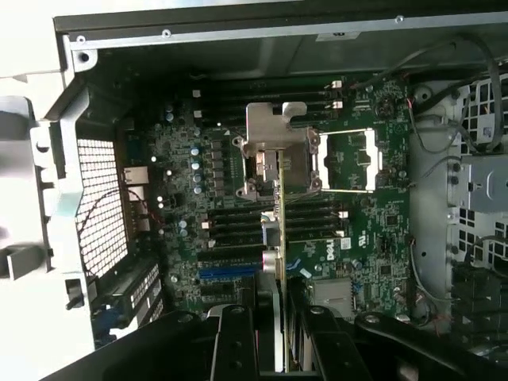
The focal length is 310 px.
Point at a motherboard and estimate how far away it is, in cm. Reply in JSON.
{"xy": [344, 190], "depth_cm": 31.4}
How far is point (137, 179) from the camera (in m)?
0.312
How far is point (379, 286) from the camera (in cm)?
36.4
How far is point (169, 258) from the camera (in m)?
0.354
